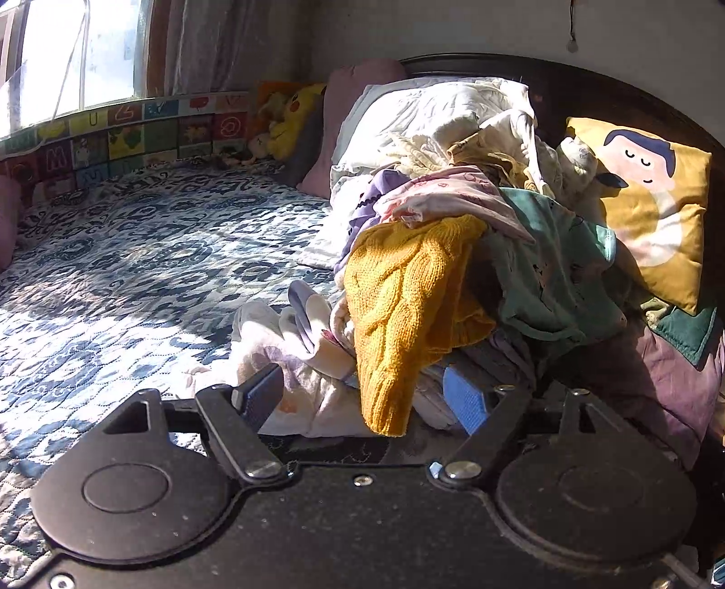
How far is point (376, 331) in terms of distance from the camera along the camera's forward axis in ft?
0.812

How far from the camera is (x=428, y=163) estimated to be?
51.5 centimetres

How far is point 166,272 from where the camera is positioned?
0.637 meters

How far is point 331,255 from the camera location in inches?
28.57

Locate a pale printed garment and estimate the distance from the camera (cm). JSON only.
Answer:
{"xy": [295, 363], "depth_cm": 34.4}

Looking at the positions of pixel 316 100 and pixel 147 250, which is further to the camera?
pixel 316 100

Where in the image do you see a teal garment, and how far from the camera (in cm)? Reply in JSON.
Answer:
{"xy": [553, 263], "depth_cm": 43.7}

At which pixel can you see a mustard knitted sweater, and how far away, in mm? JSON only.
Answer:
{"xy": [408, 313], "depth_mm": 238}

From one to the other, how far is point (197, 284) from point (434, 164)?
48.9 centimetres

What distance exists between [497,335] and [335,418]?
194mm

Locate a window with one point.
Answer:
(68, 55)

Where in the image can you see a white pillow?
[431,118]

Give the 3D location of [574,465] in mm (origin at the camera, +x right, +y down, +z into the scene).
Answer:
(44, 36, 53)

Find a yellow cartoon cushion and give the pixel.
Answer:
(653, 204)

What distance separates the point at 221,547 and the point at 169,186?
4.691 ft

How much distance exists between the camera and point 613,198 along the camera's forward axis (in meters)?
0.483

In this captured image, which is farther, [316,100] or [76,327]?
[316,100]

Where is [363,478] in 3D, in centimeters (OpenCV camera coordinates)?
(0.0, 3.6, 5.8)

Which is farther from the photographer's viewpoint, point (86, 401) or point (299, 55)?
point (299, 55)

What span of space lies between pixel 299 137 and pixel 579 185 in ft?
3.668

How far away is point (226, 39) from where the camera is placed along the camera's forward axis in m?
1.080

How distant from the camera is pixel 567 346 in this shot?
42.7 centimetres

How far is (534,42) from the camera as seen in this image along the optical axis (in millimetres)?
688
